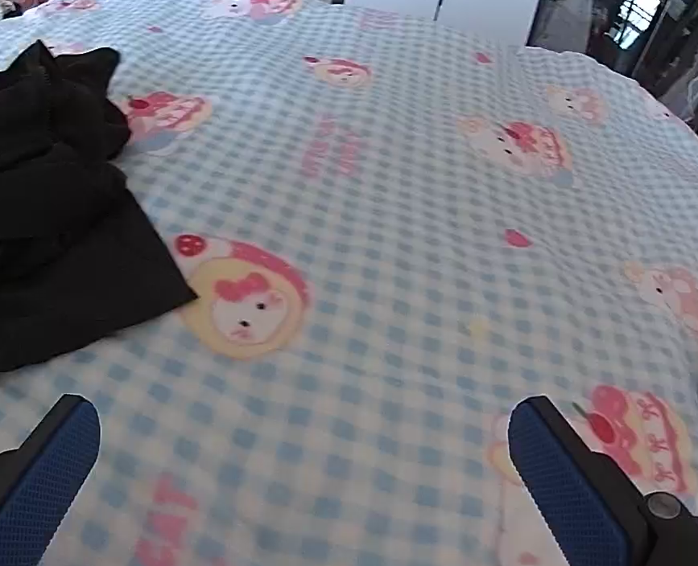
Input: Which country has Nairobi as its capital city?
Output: Nairobi is the capital of Kenya.
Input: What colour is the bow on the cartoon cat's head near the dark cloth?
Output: Pink
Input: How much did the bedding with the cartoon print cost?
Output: Can't tell from the photo
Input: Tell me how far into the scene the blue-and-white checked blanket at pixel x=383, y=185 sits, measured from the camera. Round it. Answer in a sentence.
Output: The camera's distance to the blue-and-white checked blanket at pixel x=383, y=185 comes out to 57 cm.
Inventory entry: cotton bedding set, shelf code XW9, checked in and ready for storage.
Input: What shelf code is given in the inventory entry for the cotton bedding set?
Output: The shelf code given is XW9.
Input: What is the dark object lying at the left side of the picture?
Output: A crumpled piece of black fabric
